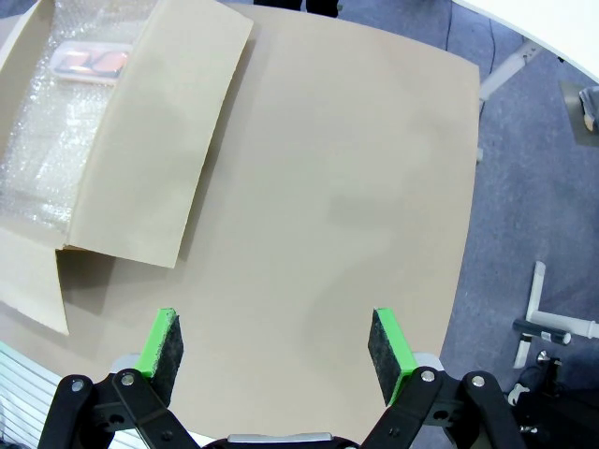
* **further back: point <536, 129> or point <25, 298>:** Point <536, 129>
* **Distance (point <250, 123>, point <25, 298>):** 366 millimeters
* **distance from camera to point <248, 227>:** 397 millimeters
* **camera range to point <267, 46>:** 417 millimeters
* **range to point <250, 123>:** 407 millimeters
* **point <248, 227> → point <267, 46> length:** 252 millimeters
* **viewer distance to point <250, 29>:** 394 millimeters
* **spatial distance point <536, 129> to point <182, 372>:** 1795 millimeters
